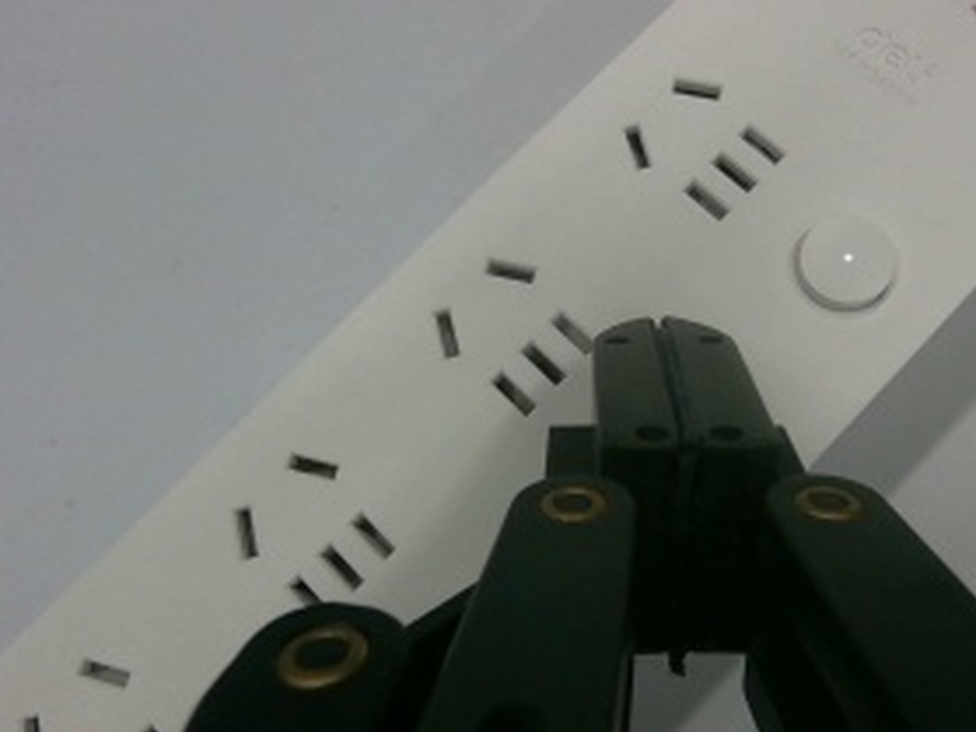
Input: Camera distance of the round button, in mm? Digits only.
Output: 113
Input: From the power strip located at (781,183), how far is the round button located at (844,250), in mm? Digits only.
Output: 15
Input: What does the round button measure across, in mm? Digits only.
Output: 15
